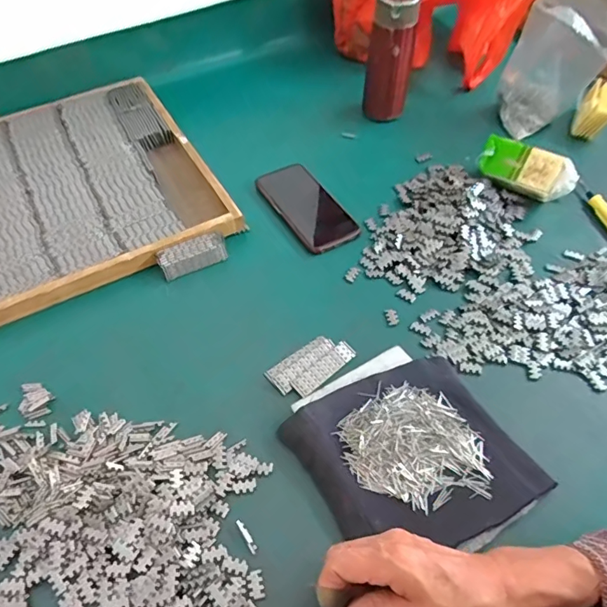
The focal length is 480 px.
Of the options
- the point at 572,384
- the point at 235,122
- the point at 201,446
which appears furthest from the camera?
the point at 235,122

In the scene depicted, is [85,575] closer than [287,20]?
Yes

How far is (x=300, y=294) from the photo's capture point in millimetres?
577

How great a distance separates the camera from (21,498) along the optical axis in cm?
41.3

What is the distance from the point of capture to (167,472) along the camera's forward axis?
42.9cm

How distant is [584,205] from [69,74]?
0.783 metres

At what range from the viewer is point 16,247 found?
592 millimetres

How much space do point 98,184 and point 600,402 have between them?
2.144 ft

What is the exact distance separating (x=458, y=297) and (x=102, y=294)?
1.382 feet

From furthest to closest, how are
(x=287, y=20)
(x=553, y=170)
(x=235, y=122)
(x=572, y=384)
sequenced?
(x=287, y=20) → (x=235, y=122) → (x=553, y=170) → (x=572, y=384)

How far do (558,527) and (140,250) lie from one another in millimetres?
527

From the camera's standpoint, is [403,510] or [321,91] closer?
[403,510]

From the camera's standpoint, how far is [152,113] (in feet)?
2.528

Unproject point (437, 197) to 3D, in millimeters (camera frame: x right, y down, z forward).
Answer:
(172, -133, 651)

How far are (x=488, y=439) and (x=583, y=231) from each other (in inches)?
13.35

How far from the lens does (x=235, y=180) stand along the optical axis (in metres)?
0.708

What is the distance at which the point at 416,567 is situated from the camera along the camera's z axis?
299 mm

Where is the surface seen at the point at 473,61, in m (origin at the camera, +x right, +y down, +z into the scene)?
(0.261, -0.367, 0.804)

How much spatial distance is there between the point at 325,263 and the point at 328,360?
0.146 meters

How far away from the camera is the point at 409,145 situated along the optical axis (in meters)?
0.753

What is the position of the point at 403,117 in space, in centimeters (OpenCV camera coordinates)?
(15.4, -28.1, 79.2)

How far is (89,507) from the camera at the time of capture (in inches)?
15.72

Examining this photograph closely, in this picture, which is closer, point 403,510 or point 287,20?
point 403,510
